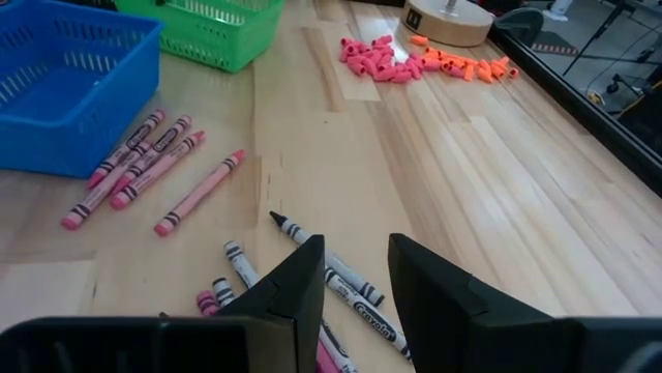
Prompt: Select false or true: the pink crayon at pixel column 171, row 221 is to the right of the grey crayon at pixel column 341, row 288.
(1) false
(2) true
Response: (1)

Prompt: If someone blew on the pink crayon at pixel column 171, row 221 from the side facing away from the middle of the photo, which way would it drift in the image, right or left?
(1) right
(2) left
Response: (1)

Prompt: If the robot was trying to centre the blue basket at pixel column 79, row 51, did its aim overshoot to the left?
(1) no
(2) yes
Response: (1)

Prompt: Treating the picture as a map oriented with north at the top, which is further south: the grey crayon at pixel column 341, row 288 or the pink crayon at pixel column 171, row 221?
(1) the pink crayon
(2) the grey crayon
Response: (2)

